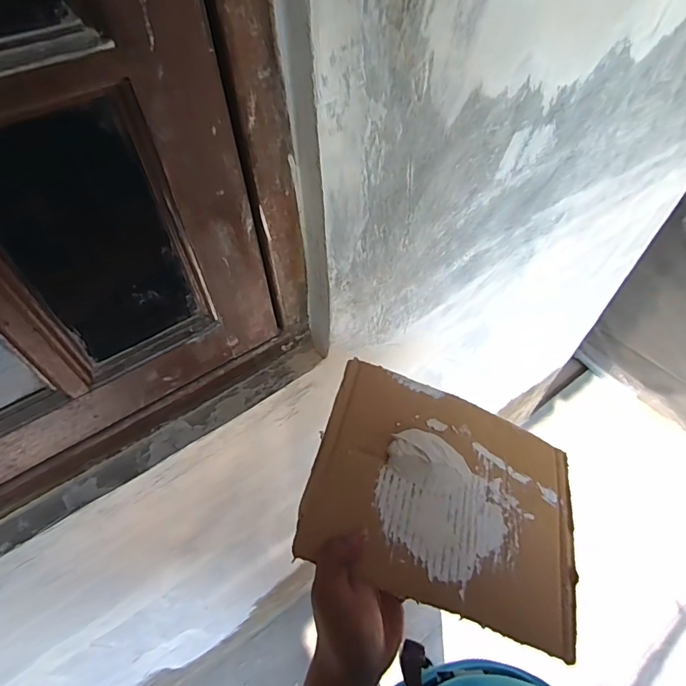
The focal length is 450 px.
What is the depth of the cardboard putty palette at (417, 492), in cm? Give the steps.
Edges: (310, 471), (578, 576)
Physical size: about 24.6 cm
Size in the image = sqrt((578 - 310)^2 + (576 - 471)^2) = 288 px
Distance from the camera = focal length * physical size / size in the image = 450 * 24.6 / 288 = 38.4 cm
